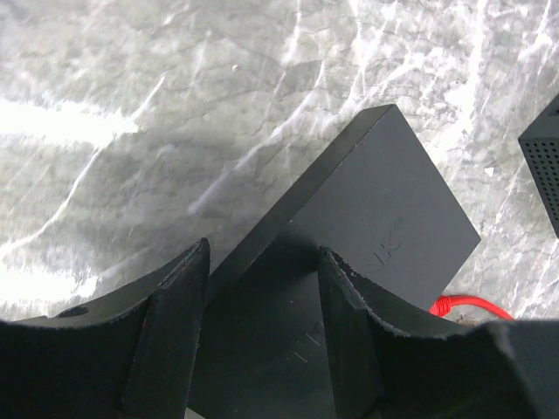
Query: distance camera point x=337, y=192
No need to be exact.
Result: Approximately 15 cm
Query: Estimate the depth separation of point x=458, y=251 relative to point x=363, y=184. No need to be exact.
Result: Approximately 3 cm
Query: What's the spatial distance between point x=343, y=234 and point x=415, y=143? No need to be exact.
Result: Approximately 6 cm
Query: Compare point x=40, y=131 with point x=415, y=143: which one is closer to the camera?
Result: Point x=40, y=131
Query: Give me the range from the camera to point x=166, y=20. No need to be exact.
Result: Approximately 14 cm
